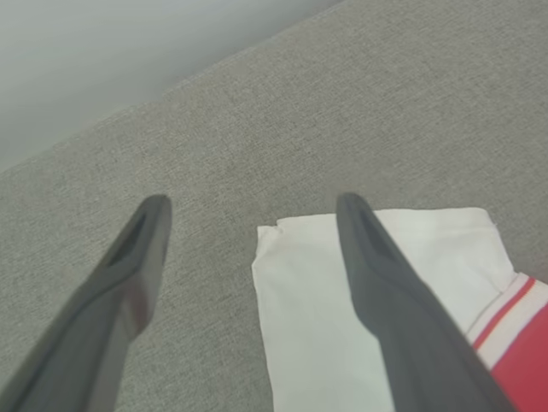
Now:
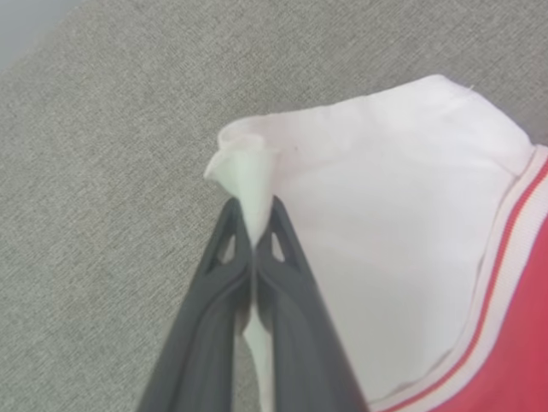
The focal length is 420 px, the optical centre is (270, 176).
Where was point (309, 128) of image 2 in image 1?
hidden
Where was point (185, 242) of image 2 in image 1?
[238, 292]
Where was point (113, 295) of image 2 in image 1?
[169, 324]
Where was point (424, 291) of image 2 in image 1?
hidden
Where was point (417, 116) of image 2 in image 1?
[440, 232]
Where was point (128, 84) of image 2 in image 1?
[215, 157]
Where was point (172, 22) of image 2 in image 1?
[258, 118]
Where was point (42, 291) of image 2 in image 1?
hidden
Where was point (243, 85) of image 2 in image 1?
[307, 178]
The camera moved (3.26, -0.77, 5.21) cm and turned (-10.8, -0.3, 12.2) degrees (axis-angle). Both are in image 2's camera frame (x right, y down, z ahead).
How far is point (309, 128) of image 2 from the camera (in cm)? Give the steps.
In image 1: hidden, so can't triangulate
Estimated depth ≈ 17.8 cm
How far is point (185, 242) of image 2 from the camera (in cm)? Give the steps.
In image 1: (238, 292)
Lens distortion: small
Without the rotation = (238, 292) rotated by (10.8, 0.3, -12.2) degrees = (257, 214)
Parallax in x = 257 - 185 = 72 px
Pixels from centre = 257 - 270 = -13 px
Depth = (focal length · move right - pixels from centre · move ahead) / parallax = (420 · 3.26 - (-13) · 5.21) / 72 = (1369.2 - (-67.73)) / 72 = 1436.93 / 72 = 20.0 cm
